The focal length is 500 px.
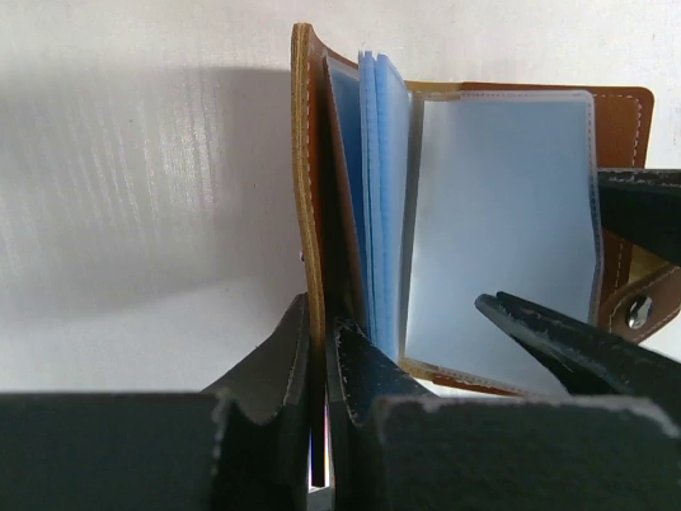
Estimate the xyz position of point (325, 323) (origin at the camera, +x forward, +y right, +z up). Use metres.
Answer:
(0.113, -0.004, -0.015)

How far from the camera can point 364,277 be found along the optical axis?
0.382ft

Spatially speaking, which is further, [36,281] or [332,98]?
[36,281]

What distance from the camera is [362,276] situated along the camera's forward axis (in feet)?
0.382

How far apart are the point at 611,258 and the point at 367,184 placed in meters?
0.082

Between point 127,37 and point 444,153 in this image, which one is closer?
point 127,37

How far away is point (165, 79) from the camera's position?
142mm

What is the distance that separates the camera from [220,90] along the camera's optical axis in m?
0.148

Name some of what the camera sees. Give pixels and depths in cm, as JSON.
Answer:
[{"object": "card holder", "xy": [487, 240], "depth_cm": 15.7}]

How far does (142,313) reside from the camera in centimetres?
15.3

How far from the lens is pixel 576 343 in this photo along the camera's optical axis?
0.378 ft

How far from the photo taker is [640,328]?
0.482ft

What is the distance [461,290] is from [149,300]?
99 millimetres

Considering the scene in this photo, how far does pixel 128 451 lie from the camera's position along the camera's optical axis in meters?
0.032

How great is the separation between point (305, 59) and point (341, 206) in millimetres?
33

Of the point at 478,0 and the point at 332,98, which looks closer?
the point at 332,98

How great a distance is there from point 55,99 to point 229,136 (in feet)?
0.158

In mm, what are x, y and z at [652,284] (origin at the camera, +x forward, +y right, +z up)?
(141, 85, -8)
